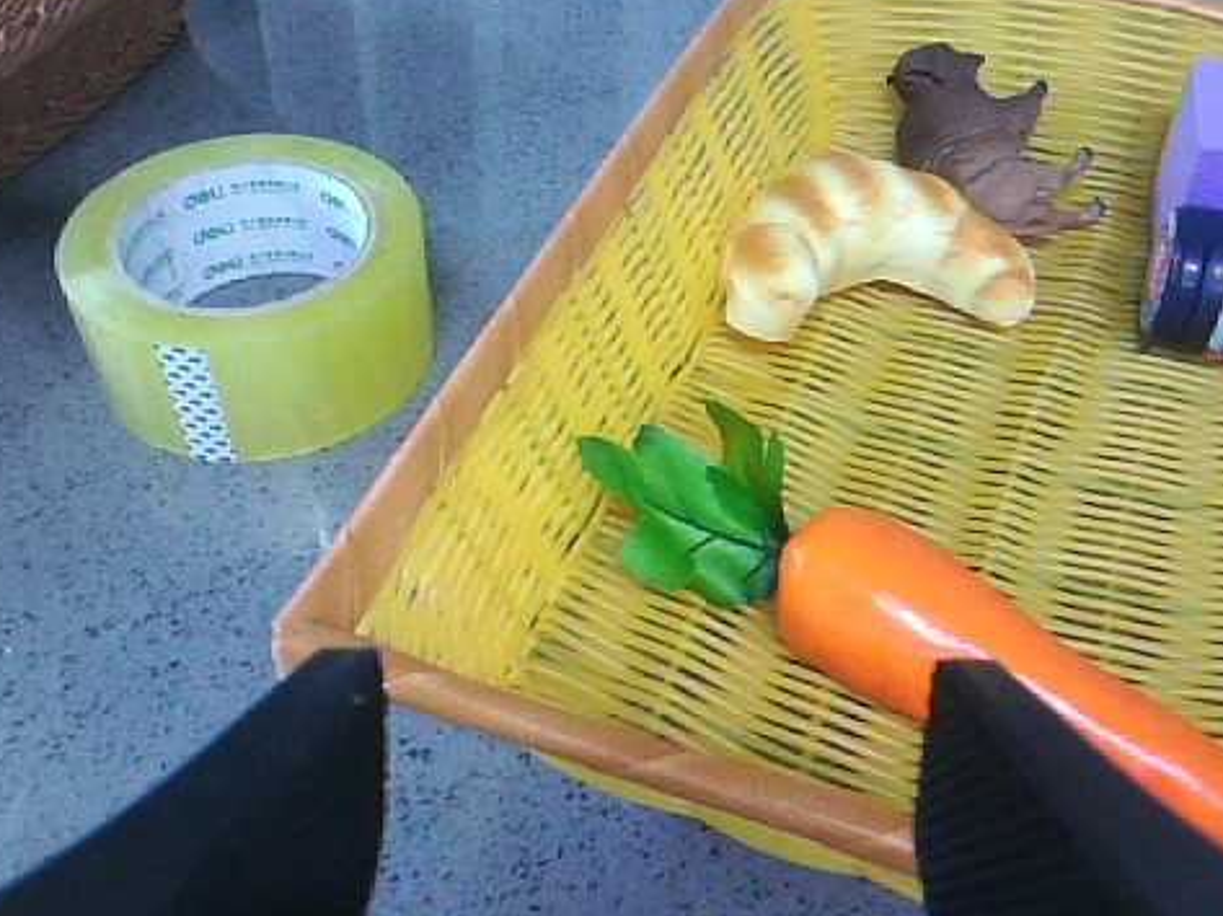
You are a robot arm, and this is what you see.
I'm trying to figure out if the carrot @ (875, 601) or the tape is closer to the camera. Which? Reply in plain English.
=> When the carrot @ (875, 601) and the tape are compared by distance to the camera, the closer is the carrot.
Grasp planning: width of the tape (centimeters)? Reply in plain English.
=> The width across the tape works out to 10.2cm.
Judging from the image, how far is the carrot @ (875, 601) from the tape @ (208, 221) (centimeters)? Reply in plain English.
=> The 3D distance between the carrot @ (875, 601) and the tape @ (208, 221) comes to 26.6cm.
